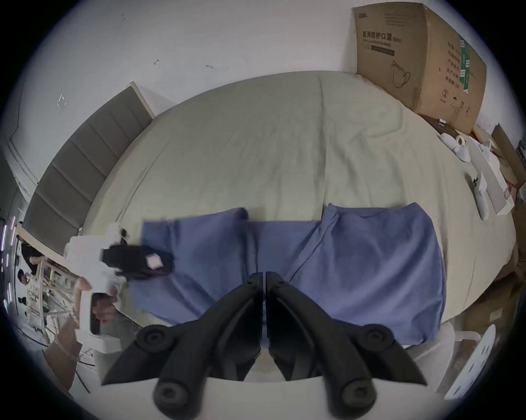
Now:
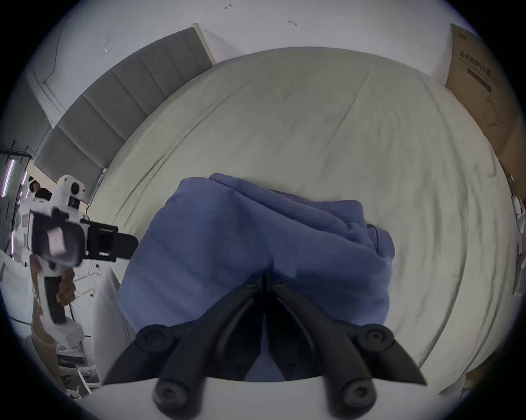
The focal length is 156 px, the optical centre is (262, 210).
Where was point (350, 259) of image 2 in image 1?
[199, 239]
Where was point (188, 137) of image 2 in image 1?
[135, 195]
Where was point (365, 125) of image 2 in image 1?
[233, 155]
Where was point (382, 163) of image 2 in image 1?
[236, 179]
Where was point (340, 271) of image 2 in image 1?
[195, 246]
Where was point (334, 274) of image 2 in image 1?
[193, 248]
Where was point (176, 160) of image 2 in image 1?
[129, 212]
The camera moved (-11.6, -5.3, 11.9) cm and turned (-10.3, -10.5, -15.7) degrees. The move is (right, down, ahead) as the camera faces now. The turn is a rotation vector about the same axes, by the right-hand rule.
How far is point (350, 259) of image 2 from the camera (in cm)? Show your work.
In image 1: (199, 239)
Lens distortion: too large to triangulate
Depth ≈ 9.8 cm
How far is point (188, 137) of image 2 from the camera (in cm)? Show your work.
In image 1: (135, 195)
Lens distortion: too large to triangulate
Depth ≈ 26.4 cm
